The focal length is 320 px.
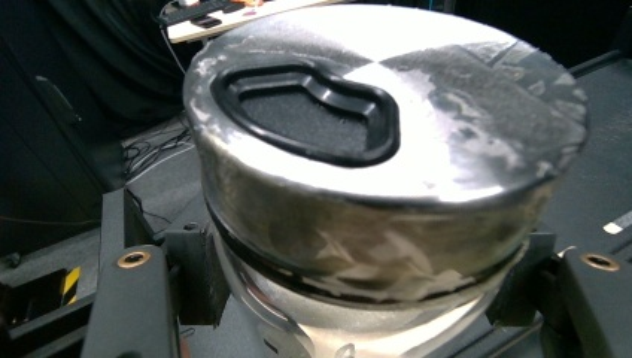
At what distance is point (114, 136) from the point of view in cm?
179.7

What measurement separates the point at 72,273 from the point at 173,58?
1146 millimetres

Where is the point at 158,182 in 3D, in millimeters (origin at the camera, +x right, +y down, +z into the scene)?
(-816, 17, 1671)

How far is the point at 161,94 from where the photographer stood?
183.5 cm

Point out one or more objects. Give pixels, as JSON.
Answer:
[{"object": "metal-lidded jar", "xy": [373, 149]}]

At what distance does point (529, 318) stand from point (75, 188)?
62.81 inches

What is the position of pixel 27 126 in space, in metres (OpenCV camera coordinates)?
(-0.993, -0.183, 1.105)

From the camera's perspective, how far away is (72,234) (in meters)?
1.43

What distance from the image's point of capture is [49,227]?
136.1cm

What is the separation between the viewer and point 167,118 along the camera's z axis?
6.414 feet

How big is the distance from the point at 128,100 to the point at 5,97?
2.549 ft

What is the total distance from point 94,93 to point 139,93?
0.693 ft

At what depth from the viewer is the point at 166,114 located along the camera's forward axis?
6.321ft

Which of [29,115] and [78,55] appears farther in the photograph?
[78,55]

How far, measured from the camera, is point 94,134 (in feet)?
4.78

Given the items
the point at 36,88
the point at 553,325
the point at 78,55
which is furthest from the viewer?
the point at 78,55

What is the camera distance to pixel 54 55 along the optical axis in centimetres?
136.0

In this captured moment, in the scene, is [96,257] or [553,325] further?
[96,257]
